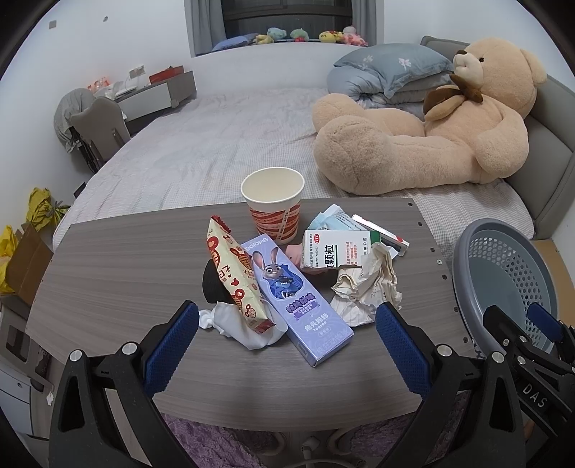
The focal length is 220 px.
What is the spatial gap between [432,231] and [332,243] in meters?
0.382

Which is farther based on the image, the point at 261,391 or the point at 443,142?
the point at 443,142

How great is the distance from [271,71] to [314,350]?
1.763m

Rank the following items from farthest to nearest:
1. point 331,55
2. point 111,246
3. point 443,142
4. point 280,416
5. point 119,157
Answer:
point 331,55 > point 119,157 > point 443,142 > point 111,246 > point 280,416

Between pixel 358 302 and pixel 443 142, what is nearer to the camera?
pixel 358 302

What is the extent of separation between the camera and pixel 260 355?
197mm

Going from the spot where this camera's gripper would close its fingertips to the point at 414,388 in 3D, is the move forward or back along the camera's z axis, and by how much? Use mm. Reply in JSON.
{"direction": "back", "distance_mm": 70}

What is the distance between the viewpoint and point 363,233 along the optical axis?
8.36 inches

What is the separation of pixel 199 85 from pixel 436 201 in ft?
5.835

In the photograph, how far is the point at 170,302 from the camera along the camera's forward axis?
0.235m

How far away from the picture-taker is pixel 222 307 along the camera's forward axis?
0.168 metres

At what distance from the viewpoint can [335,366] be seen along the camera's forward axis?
0.186 metres

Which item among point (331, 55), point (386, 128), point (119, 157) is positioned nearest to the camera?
point (386, 128)

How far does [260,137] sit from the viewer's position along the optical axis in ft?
2.424

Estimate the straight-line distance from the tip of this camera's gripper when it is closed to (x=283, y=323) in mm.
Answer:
67

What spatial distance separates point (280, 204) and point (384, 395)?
222mm

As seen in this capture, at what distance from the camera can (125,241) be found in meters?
0.306

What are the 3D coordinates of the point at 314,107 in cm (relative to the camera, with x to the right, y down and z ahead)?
(8.5, -43.3, 62.0)

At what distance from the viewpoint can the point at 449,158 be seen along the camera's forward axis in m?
0.453

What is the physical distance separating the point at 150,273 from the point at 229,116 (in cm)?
97.4

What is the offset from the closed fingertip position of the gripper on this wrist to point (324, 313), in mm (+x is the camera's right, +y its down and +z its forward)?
(33, 31, 61)

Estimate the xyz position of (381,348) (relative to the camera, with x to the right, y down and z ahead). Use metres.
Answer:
(0.096, 0.109, 0.192)

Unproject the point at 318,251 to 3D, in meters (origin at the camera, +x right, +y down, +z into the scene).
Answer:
(0.029, 0.010, 0.207)

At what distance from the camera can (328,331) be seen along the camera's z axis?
7.05 inches

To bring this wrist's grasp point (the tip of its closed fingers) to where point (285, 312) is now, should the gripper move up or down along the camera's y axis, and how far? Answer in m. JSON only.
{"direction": "down", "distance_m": 0.030}

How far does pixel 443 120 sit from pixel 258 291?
823 millimetres
